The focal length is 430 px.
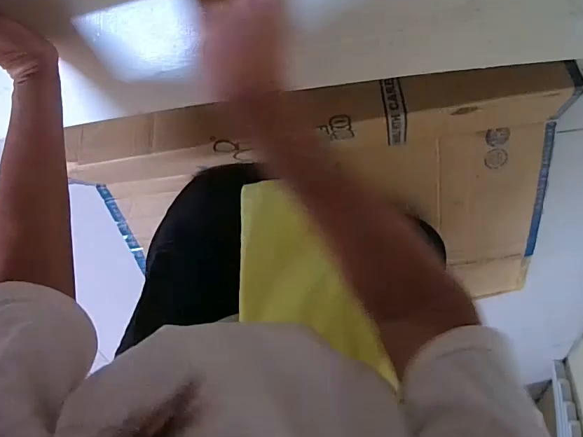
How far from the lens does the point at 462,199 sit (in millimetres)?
569

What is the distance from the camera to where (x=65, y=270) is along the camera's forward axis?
337mm

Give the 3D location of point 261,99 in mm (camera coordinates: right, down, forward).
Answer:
(-25, -102, 361)

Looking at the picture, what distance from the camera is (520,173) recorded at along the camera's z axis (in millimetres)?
529

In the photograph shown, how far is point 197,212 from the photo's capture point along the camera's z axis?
0.52 meters

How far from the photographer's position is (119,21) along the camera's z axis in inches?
13.72

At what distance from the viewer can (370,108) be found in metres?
0.42

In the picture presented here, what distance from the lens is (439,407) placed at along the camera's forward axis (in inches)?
8.80

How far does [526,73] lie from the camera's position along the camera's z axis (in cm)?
37.3

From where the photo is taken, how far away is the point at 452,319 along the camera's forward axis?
29.7 cm
